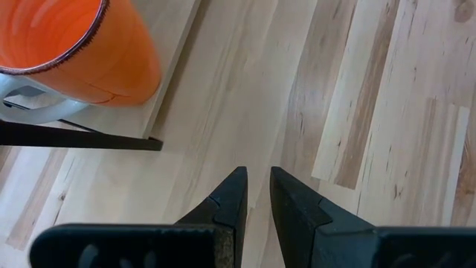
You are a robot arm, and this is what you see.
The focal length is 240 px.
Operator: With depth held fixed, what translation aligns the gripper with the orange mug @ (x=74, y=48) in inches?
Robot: 3.7 inches left, 2.2 inches up
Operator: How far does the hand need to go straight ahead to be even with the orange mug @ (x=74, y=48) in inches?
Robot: 1.3 inches
